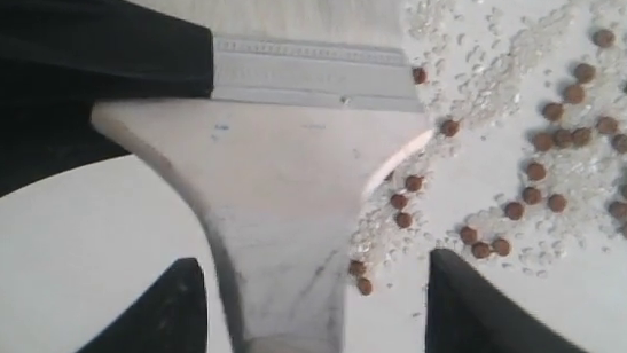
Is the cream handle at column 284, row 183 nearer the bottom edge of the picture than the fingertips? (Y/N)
N.
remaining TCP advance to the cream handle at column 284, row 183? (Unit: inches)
Approx. 0.6 inches.
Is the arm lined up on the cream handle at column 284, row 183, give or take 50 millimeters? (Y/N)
Y.
